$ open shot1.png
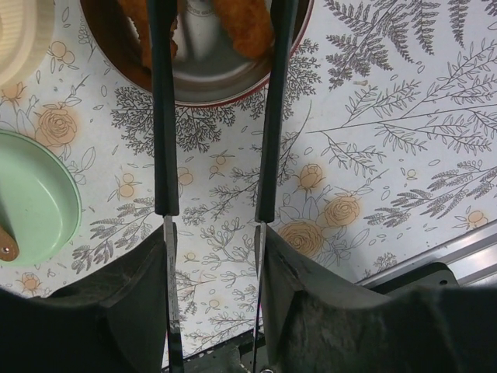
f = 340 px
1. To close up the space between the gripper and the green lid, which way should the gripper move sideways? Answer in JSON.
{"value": "left"}
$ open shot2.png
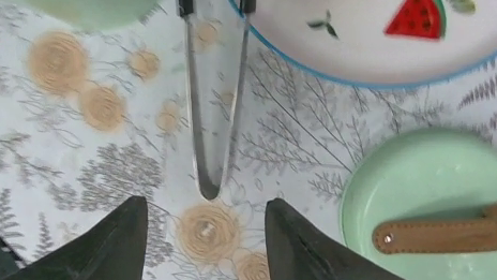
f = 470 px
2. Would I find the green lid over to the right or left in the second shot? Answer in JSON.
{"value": "right"}
